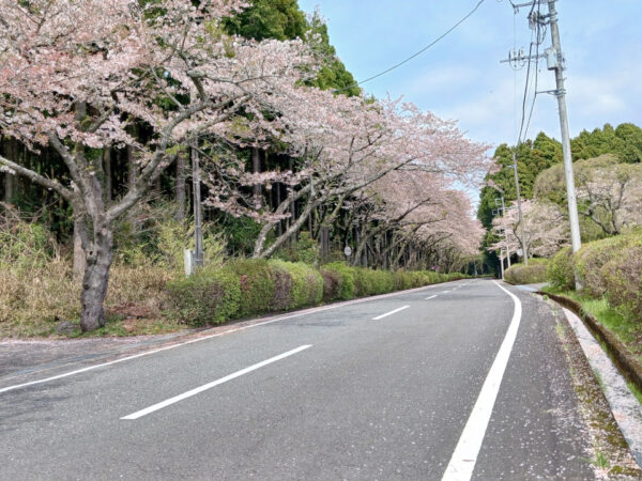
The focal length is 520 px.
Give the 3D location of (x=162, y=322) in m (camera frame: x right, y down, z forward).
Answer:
(-3.70, 1.91, 11.83)

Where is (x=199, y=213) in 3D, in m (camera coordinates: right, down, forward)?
(-3.38, -0.76, 14.15)

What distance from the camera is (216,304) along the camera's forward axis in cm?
1213

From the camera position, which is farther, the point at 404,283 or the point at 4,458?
the point at 404,283

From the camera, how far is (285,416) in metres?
4.28

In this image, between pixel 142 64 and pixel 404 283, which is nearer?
pixel 142 64

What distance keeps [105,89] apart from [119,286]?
5155mm

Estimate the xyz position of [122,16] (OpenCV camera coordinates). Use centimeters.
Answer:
(-441, -497, 1124)

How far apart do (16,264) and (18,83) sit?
754 centimetres

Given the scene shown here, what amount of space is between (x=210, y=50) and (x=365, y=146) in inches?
306

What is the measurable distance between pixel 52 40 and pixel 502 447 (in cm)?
1015

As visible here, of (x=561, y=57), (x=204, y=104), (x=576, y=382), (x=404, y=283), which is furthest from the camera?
(x=404, y=283)

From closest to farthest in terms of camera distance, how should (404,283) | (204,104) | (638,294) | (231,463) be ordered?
1. (231,463)
2. (638,294)
3. (204,104)
4. (404,283)

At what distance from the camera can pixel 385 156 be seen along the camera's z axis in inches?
843

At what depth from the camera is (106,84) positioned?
515 inches

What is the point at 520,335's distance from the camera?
843 cm

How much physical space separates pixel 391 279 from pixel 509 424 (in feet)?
91.9

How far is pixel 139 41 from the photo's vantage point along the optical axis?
10.7 m

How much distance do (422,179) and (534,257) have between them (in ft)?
137

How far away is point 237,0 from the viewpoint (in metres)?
11.0

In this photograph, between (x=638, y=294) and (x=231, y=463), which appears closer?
(x=231, y=463)

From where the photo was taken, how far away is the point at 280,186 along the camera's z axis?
32.0m

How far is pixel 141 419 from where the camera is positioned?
14.2ft
